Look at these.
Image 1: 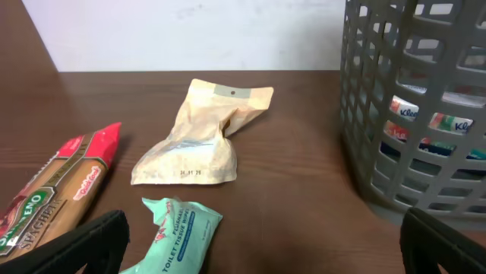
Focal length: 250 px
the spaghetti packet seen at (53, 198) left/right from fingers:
205 millimetres left
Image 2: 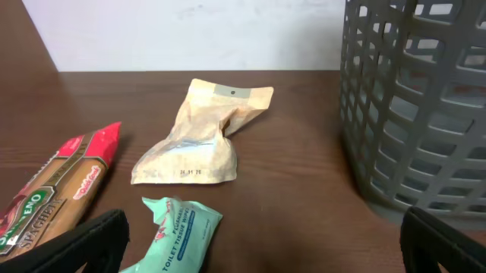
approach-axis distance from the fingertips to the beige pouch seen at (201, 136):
232 millimetres
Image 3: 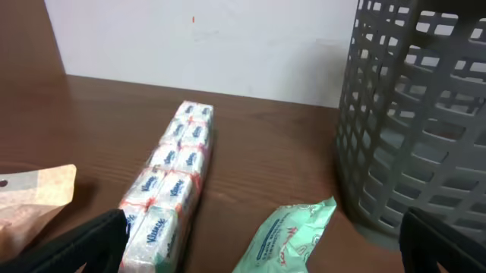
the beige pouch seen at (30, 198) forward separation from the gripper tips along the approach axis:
129 millimetres
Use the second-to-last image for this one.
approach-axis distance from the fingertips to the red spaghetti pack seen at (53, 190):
144 millimetres
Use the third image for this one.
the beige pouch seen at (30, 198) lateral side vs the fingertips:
Left
